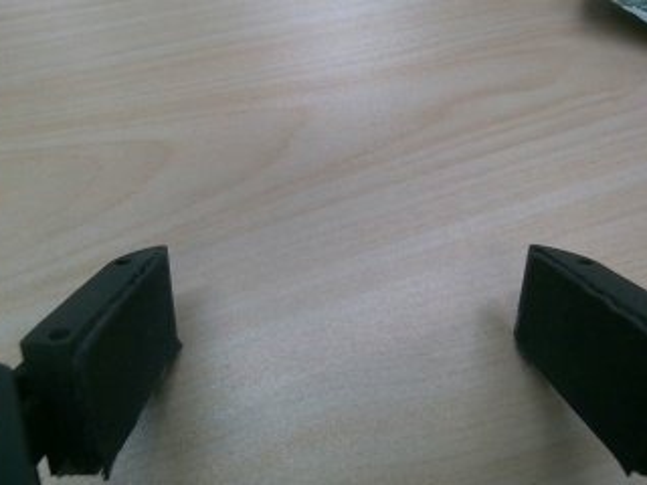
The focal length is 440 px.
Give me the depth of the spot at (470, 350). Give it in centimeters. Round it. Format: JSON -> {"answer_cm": 11}
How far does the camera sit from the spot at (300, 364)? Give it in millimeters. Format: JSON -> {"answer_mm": 102}
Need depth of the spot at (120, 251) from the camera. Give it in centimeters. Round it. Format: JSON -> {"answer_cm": 11}
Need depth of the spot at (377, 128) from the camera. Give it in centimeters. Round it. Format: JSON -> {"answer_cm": 14}
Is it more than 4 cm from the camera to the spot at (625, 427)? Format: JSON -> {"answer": true}
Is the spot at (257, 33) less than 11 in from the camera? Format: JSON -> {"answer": true}
